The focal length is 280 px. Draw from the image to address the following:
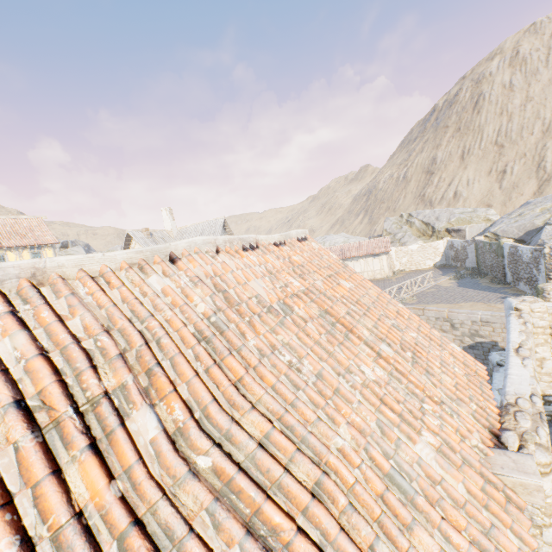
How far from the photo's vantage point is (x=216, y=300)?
2.84 m

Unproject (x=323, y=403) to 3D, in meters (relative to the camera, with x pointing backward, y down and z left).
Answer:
(-2.40, 1.11, -0.41)

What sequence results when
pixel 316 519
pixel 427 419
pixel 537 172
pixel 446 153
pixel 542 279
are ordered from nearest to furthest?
1. pixel 316 519
2. pixel 427 419
3. pixel 542 279
4. pixel 537 172
5. pixel 446 153

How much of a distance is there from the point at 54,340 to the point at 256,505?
1602 mm

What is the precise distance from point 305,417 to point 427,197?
67149 millimetres

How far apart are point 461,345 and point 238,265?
17.9 m

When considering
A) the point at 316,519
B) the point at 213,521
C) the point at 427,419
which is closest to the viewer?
the point at 213,521

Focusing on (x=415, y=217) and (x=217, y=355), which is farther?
(x=415, y=217)

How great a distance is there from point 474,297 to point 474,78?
3330 inches

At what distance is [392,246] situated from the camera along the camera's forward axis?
34.2 metres

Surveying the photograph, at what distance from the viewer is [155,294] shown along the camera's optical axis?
2.47 metres

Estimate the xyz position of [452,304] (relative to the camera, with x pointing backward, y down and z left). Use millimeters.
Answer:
(-18156, 1844, -11603)

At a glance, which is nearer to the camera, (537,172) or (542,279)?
(542,279)

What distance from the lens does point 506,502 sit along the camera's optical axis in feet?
8.24

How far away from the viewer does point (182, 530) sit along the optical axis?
1.32 m

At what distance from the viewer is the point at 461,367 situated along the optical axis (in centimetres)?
451

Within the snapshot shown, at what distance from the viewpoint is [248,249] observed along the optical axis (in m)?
4.14

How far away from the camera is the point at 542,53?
60125 mm

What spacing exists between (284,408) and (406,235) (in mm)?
39756

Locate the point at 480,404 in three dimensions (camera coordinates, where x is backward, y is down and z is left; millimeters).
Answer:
(-3789, 1758, -2812)

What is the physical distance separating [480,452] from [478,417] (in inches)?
23.6

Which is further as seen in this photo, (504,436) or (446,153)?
(446,153)

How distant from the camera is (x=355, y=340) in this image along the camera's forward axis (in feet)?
11.6
